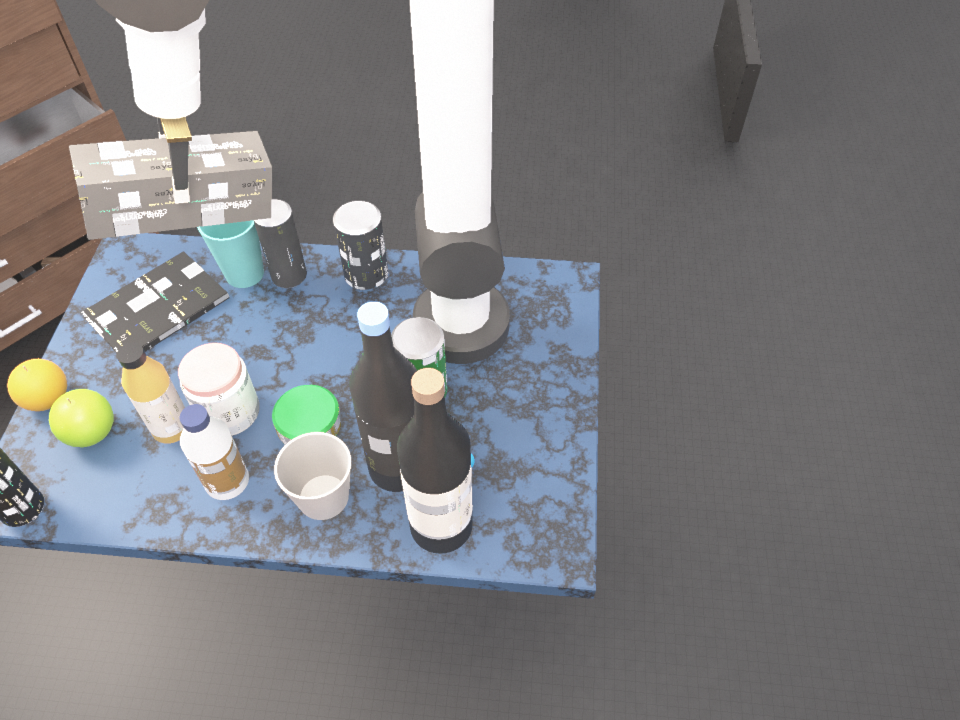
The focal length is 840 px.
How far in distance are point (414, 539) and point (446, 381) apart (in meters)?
0.22

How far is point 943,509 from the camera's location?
1736mm

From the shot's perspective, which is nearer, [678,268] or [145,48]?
[145,48]

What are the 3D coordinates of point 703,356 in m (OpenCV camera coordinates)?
(0.526, -0.008, 1.974)

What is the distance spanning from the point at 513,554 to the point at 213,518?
14.45 inches

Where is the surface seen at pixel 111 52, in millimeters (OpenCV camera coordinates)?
(-1193, -995, 2714)

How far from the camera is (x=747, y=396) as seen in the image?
1.91 metres

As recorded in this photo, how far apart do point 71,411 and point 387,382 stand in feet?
1.44

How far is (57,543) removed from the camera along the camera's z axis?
1.01 m

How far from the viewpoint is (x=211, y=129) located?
2.48 metres

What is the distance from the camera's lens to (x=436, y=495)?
87.3cm

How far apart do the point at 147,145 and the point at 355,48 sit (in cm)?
197.0

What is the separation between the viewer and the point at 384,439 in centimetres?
93.9

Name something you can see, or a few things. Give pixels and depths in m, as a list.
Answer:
- bottle (381,396): 0.882 m

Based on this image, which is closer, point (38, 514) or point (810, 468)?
point (38, 514)

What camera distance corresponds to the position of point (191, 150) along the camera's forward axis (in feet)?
3.02

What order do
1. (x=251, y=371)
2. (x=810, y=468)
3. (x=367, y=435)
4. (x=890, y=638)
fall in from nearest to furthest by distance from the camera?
(x=367, y=435)
(x=251, y=371)
(x=890, y=638)
(x=810, y=468)

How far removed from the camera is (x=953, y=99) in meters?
2.55
